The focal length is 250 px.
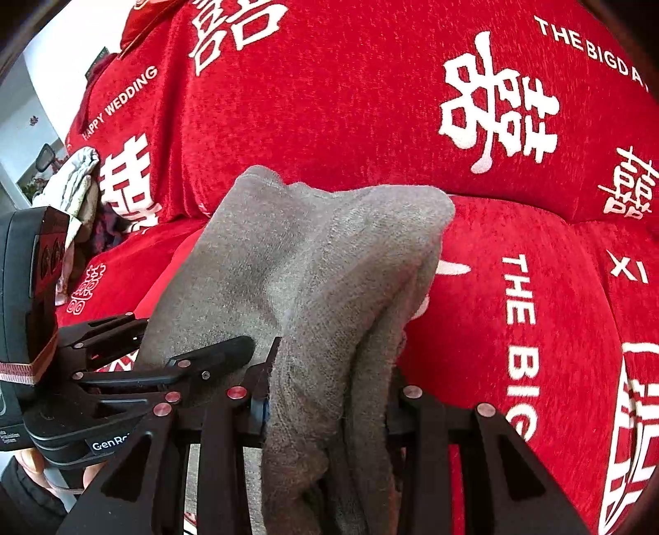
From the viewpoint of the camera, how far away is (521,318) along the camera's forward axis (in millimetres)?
187

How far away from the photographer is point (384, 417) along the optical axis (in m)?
0.072

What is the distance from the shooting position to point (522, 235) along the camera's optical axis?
0.256 metres

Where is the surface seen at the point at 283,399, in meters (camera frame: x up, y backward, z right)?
(-0.040, -0.078, -0.014)

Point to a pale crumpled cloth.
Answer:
(74, 181)

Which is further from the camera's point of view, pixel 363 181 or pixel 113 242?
pixel 113 242

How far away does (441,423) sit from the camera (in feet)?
0.198

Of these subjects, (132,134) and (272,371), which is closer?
(272,371)

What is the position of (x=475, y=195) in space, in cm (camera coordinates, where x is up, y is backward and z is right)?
(13.2, -32.6, 23.5)

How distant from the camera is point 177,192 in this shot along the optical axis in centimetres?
49.7

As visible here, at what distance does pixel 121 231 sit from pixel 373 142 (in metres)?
0.768

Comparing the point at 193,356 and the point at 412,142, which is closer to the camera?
the point at 193,356

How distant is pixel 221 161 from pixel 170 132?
0.596 ft

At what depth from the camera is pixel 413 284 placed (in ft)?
0.314

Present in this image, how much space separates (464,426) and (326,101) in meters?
0.366

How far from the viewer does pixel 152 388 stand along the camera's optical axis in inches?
3.52

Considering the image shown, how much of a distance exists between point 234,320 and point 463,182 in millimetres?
347

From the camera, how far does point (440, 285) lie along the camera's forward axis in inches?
9.40
